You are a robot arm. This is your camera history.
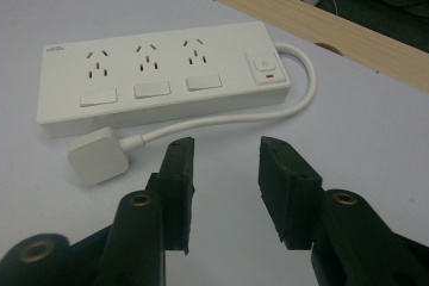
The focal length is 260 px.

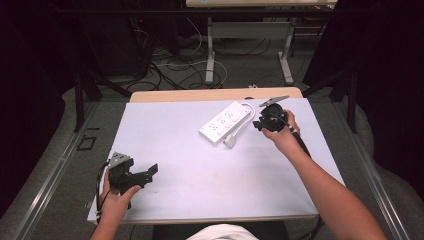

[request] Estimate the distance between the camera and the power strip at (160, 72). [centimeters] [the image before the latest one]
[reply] 22.9 cm
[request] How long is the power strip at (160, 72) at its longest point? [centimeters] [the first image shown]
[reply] 21.3 cm
